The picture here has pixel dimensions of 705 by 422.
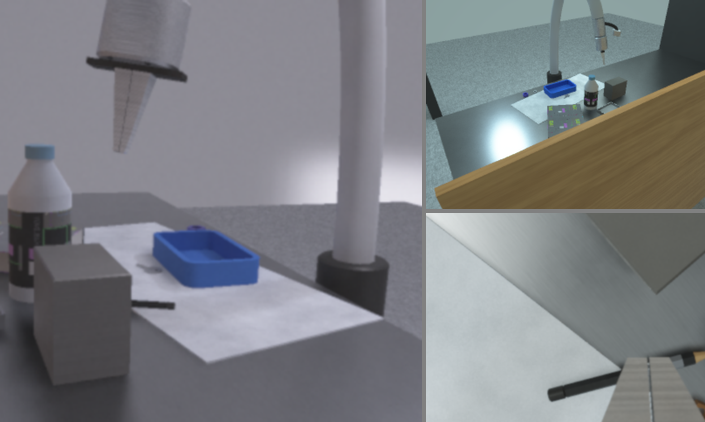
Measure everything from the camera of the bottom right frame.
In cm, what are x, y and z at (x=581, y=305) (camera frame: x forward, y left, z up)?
(29.9, -0.9, 0.7)

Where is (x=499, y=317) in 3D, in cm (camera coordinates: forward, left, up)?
(29.9, 3.6, 0.0)

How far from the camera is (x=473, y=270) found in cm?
29.5

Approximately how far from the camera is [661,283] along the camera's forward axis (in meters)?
0.214

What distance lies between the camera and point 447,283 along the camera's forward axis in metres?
0.296

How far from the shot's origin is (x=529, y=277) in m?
0.297

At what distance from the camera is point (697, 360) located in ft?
0.967

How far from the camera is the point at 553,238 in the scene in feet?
0.959

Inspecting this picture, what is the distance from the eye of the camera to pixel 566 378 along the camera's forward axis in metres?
0.306

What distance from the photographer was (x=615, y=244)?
0.694 feet

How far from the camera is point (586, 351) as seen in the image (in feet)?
0.992
